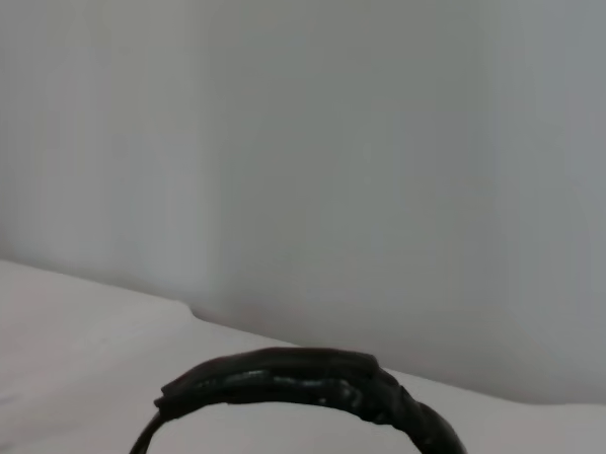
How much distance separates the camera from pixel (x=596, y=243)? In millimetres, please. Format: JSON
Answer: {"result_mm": 385}
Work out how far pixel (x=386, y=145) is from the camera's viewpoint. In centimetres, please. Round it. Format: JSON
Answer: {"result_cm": 46}
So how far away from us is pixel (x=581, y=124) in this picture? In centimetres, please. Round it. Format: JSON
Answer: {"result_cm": 37}
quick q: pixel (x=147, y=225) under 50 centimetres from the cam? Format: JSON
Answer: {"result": false}
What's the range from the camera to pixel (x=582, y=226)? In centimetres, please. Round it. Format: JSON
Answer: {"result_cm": 39}
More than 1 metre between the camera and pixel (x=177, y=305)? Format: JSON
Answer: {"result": false}
